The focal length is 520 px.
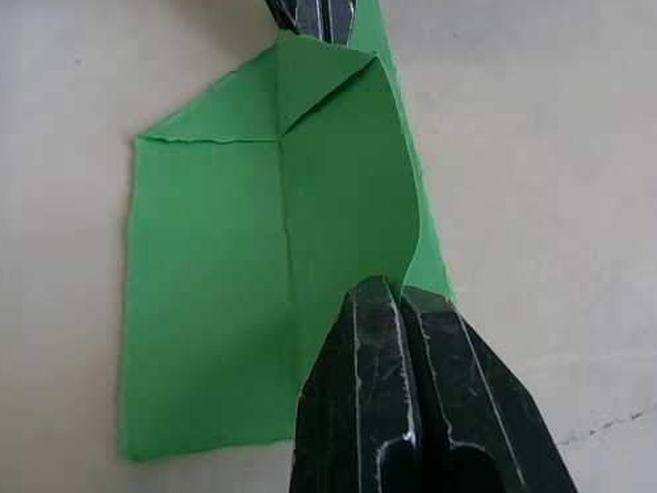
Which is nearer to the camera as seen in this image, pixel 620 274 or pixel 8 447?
pixel 8 447

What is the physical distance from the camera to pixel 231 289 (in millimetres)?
118

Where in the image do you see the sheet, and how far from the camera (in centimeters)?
(214, 278), 11.8 centimeters

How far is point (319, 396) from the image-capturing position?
0.064 m

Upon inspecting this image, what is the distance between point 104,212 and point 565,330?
4.42 inches

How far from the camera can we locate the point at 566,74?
159mm

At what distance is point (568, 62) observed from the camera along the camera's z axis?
16.1 centimetres

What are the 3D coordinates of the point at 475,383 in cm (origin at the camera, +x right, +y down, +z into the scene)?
(1.9, 1.7, 6.5)

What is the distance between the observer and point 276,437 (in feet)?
0.340

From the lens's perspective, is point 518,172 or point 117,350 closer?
point 117,350

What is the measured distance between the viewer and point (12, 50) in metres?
0.142

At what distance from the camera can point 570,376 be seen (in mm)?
114

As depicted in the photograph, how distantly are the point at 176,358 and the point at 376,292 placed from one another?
4.7 cm

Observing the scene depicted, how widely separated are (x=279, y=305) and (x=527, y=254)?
0.208ft

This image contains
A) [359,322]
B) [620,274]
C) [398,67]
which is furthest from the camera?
[398,67]

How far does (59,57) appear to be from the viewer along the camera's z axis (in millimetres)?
142

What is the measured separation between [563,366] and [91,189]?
0.387 ft

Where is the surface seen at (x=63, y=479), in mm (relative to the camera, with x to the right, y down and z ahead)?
(-48, 42, 97)
